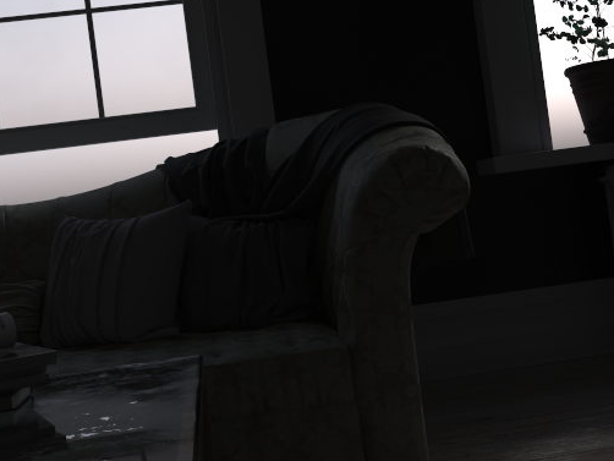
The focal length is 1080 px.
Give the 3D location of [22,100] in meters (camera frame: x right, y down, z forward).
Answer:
(-1.17, -0.54, 4.50)

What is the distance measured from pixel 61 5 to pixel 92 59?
10.1 inches

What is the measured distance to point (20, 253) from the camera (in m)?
3.86

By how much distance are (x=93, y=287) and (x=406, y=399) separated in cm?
112

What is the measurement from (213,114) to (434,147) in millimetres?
1738

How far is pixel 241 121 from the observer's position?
4.47m

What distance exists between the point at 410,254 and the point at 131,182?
140 centimetres

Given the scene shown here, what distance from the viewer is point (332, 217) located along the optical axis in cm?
344

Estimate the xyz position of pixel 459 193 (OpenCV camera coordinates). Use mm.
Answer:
(421, -102, 2987)

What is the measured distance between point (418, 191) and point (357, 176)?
0.64 feet

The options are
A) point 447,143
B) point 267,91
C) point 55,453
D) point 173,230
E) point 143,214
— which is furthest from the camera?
point 267,91

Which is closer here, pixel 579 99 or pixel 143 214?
pixel 143 214

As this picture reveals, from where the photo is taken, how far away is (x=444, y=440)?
139 inches

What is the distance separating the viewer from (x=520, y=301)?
15.4 ft

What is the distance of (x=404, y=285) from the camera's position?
2986 mm

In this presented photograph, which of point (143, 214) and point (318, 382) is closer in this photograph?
point (318, 382)

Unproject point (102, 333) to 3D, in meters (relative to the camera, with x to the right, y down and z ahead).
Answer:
(-0.65, 0.33, 3.48)

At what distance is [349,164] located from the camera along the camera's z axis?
10.9ft

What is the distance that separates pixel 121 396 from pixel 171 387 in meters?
0.08

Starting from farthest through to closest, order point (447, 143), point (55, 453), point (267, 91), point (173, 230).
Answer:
point (267, 91), point (173, 230), point (447, 143), point (55, 453)

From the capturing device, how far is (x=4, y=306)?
3664mm

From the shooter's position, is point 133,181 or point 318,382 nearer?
point 318,382

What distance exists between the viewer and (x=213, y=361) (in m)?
2.99
